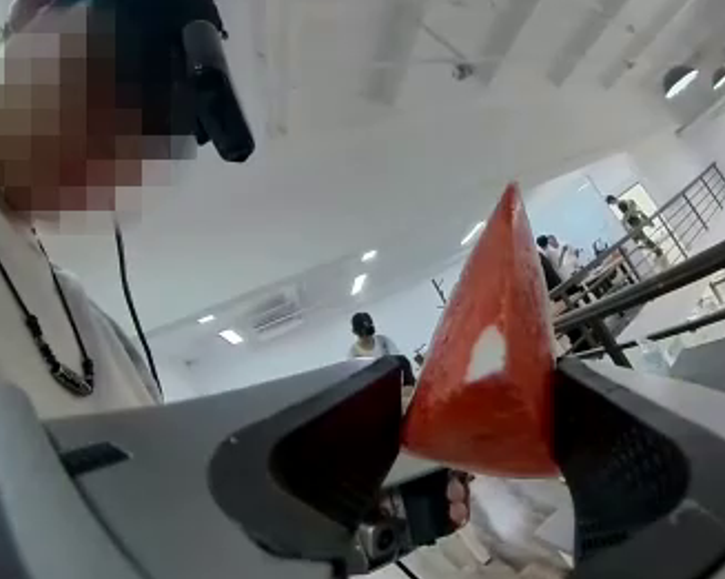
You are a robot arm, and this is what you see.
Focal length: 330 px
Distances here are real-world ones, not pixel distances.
The distance of the spot at pixel x=499, y=291 from the spot at pixel x=397, y=21 is about 3.00 m.
Measured from the camera, the spot at pixel x=499, y=291 is 0.09 m away.
The estimated distance from the spot at pixel x=191, y=240 to the spot at pixel x=333, y=9 is 2.03 m.
Seen from the camera, of the spot at pixel x=262, y=143 and the spot at pixel x=333, y=9 the further one is the spot at pixel x=262, y=143.
The spot at pixel x=264, y=218 lies at a distance from the spot at pixel x=262, y=143 of about 0.71 m.
Comparing the spot at pixel x=191, y=240 and the spot at pixel x=364, y=32, the smaller distance from the camera belongs to the spot at pixel x=364, y=32.
